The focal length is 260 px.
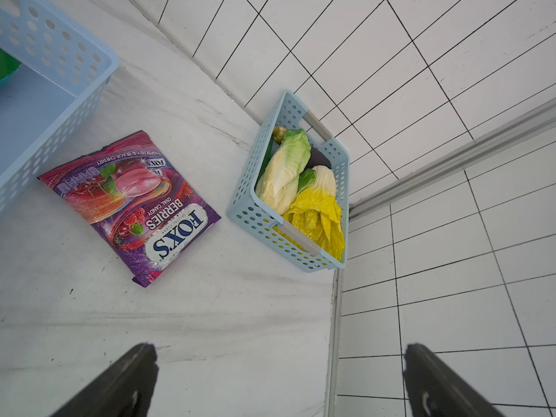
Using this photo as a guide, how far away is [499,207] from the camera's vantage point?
43.6 centimetres

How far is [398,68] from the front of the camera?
18.18 inches

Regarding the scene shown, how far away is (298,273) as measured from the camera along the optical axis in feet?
1.538

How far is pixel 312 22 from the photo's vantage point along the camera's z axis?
0.448 meters

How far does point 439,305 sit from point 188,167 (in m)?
0.461

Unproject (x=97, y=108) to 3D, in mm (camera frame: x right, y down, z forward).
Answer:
(-237, -123, 341)

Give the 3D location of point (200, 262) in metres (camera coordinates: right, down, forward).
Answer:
(-0.106, 0.069, 0.353)

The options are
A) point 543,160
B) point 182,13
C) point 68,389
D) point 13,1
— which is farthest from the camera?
point 182,13

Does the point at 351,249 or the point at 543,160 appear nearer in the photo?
the point at 543,160

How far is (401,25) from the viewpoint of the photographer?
0.420m

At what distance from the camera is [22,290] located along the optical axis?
23.2 centimetres

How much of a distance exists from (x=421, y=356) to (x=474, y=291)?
0.412 metres

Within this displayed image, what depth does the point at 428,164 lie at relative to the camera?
0.571 m

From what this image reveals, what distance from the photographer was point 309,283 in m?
0.479

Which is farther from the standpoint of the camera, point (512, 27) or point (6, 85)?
point (512, 27)

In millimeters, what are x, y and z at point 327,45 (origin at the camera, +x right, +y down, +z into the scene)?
(89, -274, 467)

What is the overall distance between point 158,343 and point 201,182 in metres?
0.214

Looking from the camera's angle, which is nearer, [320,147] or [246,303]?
[246,303]

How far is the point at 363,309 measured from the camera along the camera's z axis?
1.769ft

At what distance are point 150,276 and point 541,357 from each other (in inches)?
18.55

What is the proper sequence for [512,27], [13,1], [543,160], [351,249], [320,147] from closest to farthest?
[13,1] < [512,27] < [543,160] < [320,147] < [351,249]

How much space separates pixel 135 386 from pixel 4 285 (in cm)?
24.3

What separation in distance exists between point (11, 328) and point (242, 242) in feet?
0.852
